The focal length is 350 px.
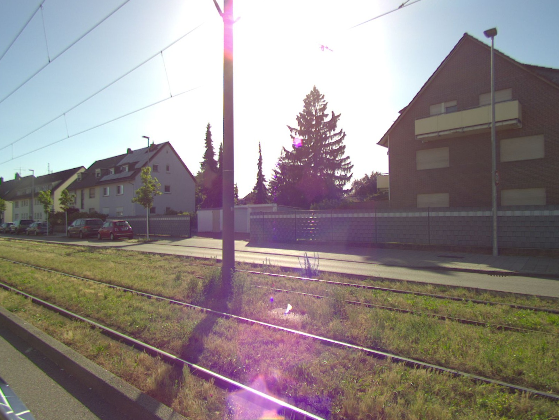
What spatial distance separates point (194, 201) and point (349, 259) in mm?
39500

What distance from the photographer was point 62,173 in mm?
70120

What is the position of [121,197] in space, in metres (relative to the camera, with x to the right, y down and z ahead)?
(-20.97, -1.59, 45.62)

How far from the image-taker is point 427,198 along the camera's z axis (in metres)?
22.2

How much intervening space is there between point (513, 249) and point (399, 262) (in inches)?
184

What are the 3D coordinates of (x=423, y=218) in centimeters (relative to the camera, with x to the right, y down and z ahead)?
(659, 38, 1610)

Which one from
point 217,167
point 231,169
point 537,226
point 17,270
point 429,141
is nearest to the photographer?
point 231,169

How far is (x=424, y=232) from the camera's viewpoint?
52.8 ft

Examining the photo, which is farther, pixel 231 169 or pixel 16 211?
pixel 16 211

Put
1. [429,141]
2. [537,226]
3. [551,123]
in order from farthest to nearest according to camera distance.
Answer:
[429,141] > [551,123] > [537,226]

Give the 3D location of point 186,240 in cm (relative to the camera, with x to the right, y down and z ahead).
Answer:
(-728, 232, 2703)

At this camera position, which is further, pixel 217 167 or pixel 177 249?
pixel 217 167

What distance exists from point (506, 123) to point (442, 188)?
4750 millimetres

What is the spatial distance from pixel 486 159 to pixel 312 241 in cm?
1078

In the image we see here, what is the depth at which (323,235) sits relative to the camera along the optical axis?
19.4 meters

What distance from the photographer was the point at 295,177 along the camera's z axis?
42.3 metres

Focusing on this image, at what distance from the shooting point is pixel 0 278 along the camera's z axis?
356 inches

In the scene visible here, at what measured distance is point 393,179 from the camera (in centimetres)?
2360

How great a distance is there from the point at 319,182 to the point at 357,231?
89.2 feet

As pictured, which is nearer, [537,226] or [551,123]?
[537,226]

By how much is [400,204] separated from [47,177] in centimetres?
7948

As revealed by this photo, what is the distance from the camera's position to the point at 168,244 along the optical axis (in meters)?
23.1

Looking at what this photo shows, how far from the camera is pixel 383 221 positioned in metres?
17.3
